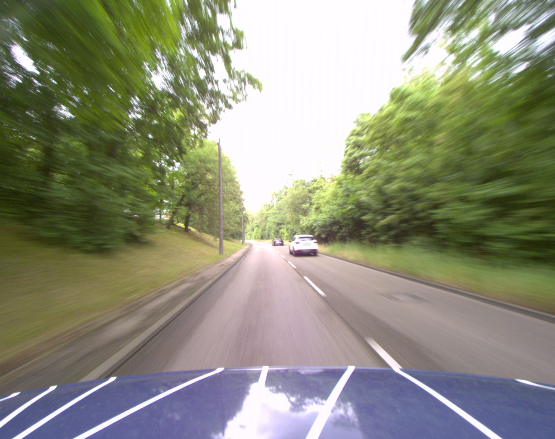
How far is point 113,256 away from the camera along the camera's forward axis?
9.03m

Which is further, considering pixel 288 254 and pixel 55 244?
pixel 288 254

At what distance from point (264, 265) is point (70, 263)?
9715 millimetres

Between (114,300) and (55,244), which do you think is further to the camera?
(55,244)

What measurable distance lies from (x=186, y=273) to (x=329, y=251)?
12.3 metres

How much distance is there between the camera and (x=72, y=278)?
617cm

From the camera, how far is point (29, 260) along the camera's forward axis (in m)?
5.99

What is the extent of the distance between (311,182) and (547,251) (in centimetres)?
2903

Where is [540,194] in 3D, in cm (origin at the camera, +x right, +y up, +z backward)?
(630, 58, -649)

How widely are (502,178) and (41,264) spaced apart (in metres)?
14.1

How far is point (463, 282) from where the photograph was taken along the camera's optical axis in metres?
6.83

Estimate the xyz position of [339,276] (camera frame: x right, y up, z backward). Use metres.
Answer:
(2.46, -2.32, -10.20)

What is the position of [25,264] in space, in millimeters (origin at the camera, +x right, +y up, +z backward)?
(-6024, -1075, -5718)

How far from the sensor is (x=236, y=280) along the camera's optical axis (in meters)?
10.1

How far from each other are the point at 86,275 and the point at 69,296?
143cm

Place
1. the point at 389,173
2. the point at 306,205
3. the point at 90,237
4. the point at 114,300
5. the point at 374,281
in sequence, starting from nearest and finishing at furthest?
the point at 114,300
the point at 374,281
the point at 90,237
the point at 389,173
the point at 306,205

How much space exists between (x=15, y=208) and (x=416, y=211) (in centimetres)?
1463

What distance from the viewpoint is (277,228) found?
2575 inches

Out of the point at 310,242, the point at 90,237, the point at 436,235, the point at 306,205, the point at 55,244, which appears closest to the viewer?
the point at 55,244

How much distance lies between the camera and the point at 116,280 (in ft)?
23.2

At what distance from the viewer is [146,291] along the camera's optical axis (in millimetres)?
6810

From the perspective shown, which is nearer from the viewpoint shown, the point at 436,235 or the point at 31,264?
the point at 31,264

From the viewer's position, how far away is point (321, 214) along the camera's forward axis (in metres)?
27.0
